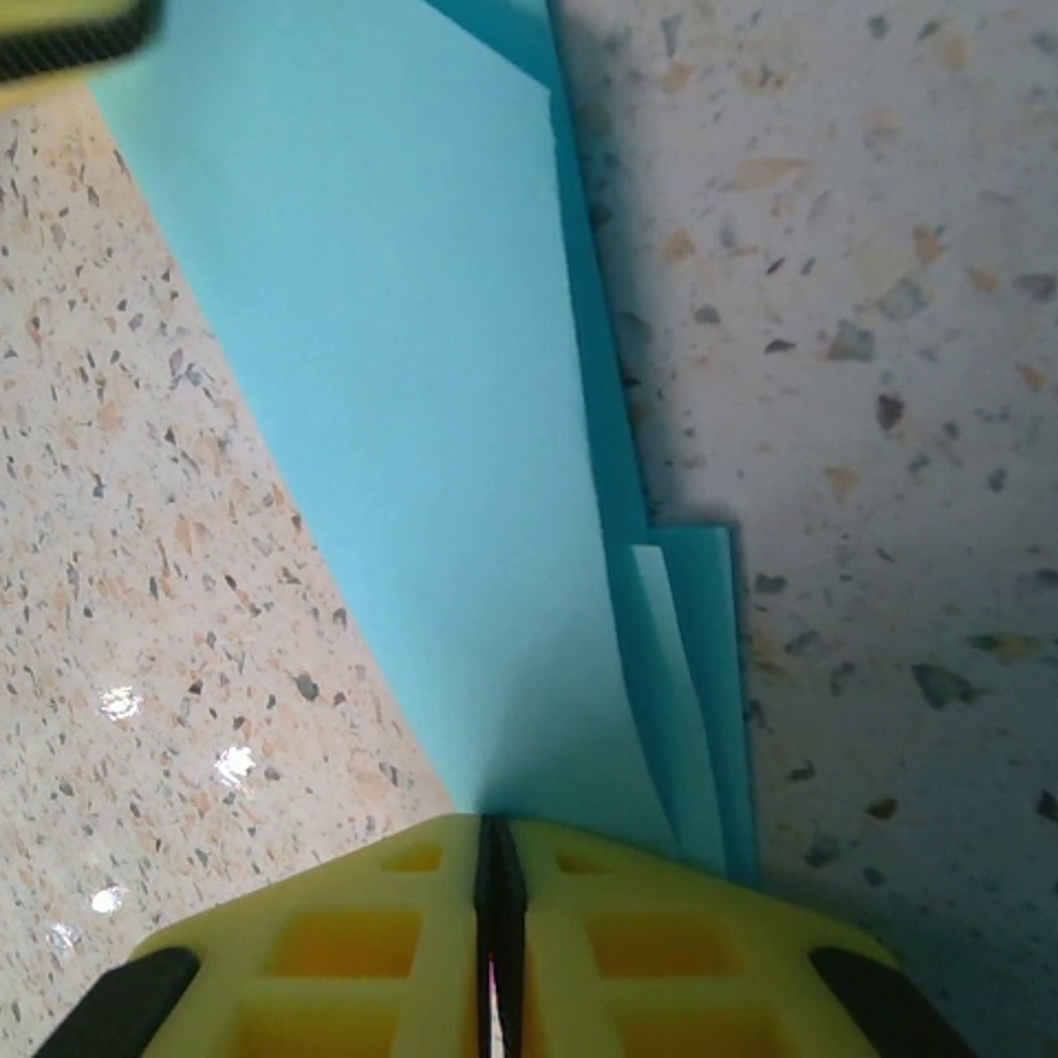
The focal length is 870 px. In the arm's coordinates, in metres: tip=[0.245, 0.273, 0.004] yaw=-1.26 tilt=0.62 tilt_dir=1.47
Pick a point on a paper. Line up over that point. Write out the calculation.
Paper: pixel (342, 164)
Going straight down, the gripper lands at: (507, 854)
Error right in the image: about -0.016 m
Error up in the image: about 0.071 m
Image right, in the arm's axes = (cos(yaw), sin(yaw)) = (cos(-1.26), sin(-1.26)) = (0.306, -0.952)
Image up, in the arm's axes = (-sin(yaw), cos(yaw)) = (0.952, 0.306)
Move = error right * image right + error up * image up = -0.016 * (0.306, -0.952) + 0.071 * (0.952, 0.306) = (0.063, 0.037) m
Goal = tip + move = (0.245, 0.273) + (0.063, 0.037) = (0.308, 0.310) m
Distance to move = sqrt(0.063^2 + 0.037^2) = 0.073 m
Lined up to begin with (within 0.02 m)? 0.073 >= 0.02, so no
